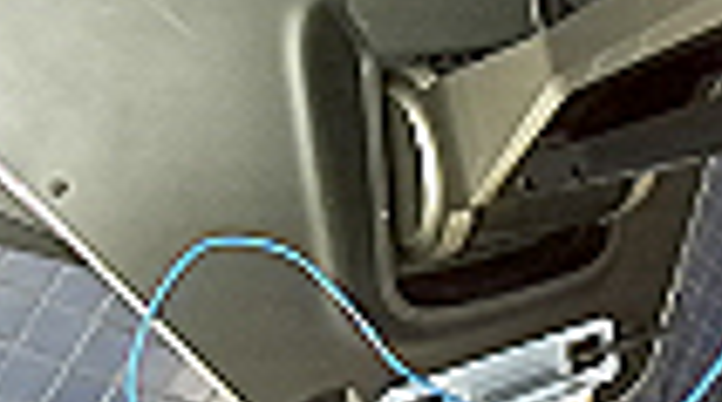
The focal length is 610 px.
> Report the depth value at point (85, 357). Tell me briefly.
Relative to the camera, point (85, 357) sits at a depth of 0.687 meters.
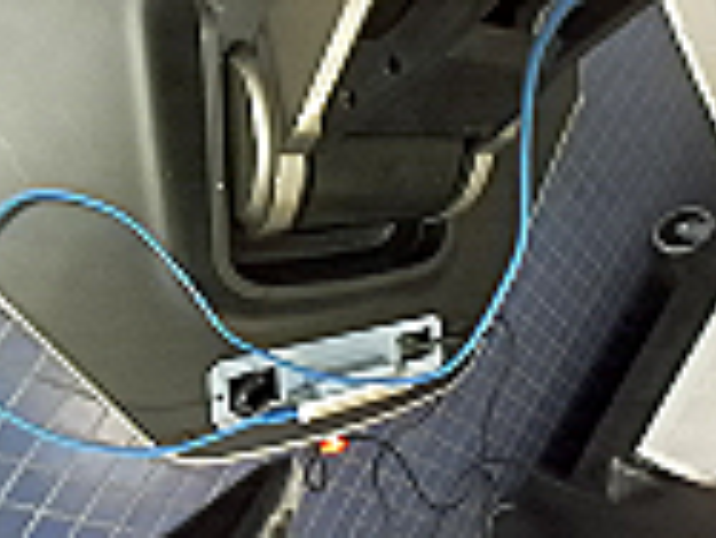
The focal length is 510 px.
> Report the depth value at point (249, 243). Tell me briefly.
Relative to the camera, point (249, 243) sits at a depth of 0.410 meters.
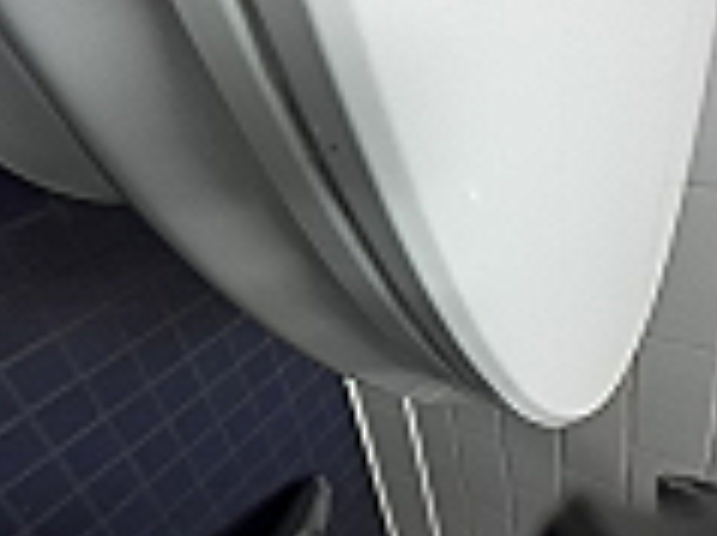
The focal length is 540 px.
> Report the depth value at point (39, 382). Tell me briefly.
Relative to the camera, point (39, 382) sits at a depth of 0.525 meters.
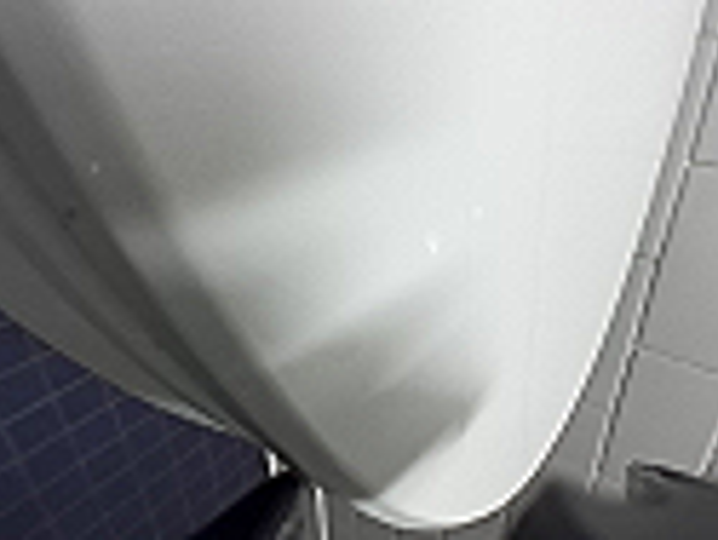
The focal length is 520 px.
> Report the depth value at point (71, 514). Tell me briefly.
Relative to the camera, point (71, 514) sits at a depth of 0.627 meters.
